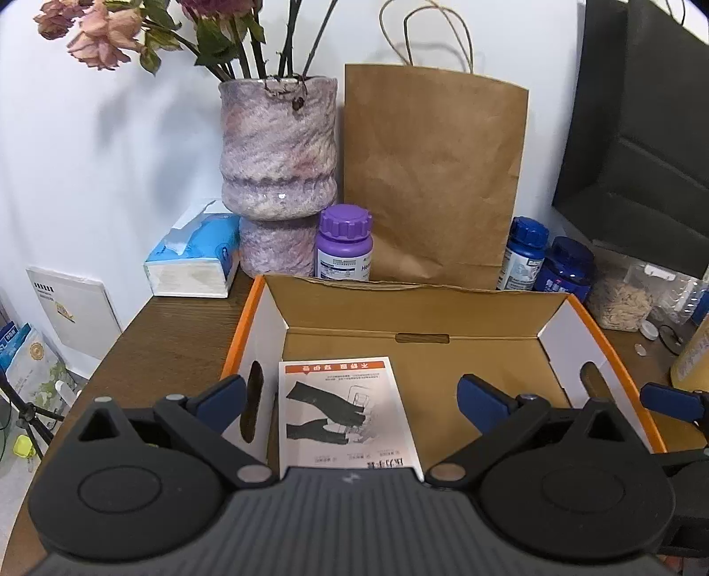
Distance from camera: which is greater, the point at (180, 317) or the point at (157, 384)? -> the point at (180, 317)
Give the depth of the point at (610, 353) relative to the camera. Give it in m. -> around 0.234 meters
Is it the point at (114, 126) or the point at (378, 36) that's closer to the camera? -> the point at (378, 36)
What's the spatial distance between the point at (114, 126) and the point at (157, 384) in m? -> around 0.440 meters
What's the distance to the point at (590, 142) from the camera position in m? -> around 0.277 meters
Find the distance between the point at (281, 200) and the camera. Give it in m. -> around 0.312 meters
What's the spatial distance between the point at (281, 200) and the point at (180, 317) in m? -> around 0.172 meters
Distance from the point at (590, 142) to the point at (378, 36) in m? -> around 0.276 meters
